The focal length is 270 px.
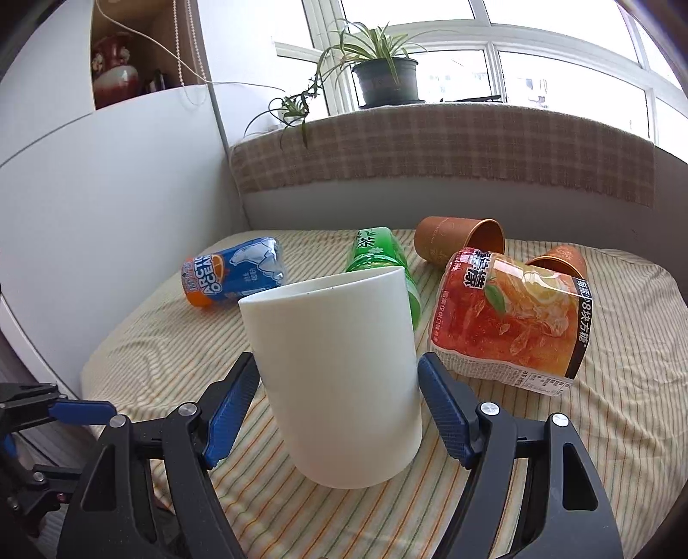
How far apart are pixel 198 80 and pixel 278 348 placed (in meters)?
0.696

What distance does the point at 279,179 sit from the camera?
546mm

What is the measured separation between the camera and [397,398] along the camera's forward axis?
0.093 meters

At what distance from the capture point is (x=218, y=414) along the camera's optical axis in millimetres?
71

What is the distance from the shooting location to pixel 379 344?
0.087 meters

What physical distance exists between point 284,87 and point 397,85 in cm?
44.8

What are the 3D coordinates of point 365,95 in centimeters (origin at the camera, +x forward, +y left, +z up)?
(46.2, -5.7, 41.2)

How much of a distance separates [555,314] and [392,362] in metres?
0.096

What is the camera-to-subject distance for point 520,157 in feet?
1.022

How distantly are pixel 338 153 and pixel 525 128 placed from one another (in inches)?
13.39

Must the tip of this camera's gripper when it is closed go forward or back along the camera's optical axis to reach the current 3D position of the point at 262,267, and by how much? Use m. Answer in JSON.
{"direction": "forward", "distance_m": 0.148}

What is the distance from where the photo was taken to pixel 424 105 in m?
0.342

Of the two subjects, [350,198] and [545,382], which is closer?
[545,382]

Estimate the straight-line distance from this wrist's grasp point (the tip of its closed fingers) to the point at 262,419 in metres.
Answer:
0.092

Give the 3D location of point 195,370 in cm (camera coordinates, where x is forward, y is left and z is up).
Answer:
(22.2, 14.0, -8.2)

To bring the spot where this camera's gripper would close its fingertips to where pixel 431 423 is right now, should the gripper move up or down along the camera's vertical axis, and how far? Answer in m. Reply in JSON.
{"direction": "down", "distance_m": 0.051}

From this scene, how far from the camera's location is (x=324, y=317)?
0.266 feet

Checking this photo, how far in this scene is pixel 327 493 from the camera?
0.119 meters

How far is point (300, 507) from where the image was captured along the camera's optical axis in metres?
0.113

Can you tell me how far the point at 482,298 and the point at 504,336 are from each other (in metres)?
0.024

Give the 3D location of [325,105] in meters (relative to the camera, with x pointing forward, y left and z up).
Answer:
(0.998, 0.060, 0.816)

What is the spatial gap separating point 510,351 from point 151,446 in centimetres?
16.2

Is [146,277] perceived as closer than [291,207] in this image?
Yes

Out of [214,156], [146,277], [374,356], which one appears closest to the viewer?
[374,356]

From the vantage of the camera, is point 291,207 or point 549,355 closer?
point 549,355

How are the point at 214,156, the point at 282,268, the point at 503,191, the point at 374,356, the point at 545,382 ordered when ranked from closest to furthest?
the point at 374,356 → the point at 545,382 → the point at 282,268 → the point at 503,191 → the point at 214,156

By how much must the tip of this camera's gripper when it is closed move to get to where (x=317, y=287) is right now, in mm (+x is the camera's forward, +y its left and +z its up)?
(1, 12, 36)
